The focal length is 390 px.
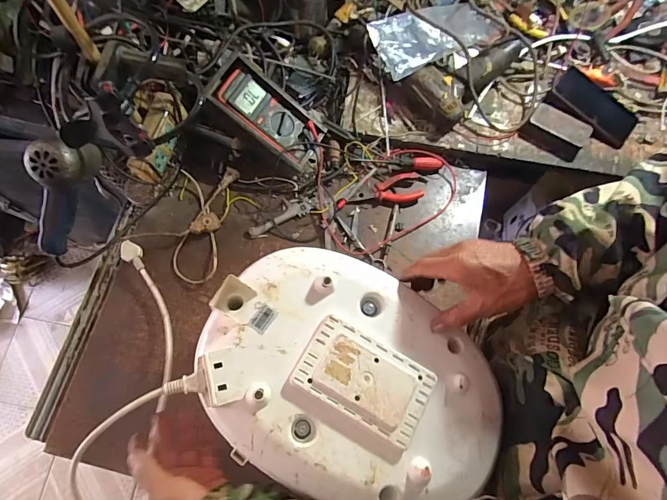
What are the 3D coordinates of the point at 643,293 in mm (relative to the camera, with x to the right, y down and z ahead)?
(233, 34, 307)

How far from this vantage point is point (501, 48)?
70.5cm

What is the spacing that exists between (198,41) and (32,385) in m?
1.255

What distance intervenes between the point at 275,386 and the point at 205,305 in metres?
0.277

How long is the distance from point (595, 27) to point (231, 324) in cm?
88.7

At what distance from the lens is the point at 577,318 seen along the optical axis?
0.433m

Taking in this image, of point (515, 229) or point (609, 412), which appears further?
point (515, 229)

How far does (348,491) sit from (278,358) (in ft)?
0.476

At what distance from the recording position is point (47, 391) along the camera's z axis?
559 millimetres

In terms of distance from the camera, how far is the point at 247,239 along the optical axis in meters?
0.658

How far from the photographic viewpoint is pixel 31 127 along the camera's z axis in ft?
2.302

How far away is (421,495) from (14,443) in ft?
4.609

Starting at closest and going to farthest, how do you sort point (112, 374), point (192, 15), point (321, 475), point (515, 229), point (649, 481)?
point (649, 481)
point (321, 475)
point (112, 374)
point (192, 15)
point (515, 229)

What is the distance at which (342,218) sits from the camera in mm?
684

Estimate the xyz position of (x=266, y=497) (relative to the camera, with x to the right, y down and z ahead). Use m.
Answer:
(-0.067, 0.245, 0.363)

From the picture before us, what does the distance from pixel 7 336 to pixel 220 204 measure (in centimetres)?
118.7

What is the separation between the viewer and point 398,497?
371 millimetres

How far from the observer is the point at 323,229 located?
67.3cm

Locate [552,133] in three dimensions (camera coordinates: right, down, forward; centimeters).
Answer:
(38.2, -20.3, 71.9)

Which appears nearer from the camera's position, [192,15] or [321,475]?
[321,475]

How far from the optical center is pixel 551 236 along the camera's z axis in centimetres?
39.6

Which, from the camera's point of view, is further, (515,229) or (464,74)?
(515,229)

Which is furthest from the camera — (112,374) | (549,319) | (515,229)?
(515,229)
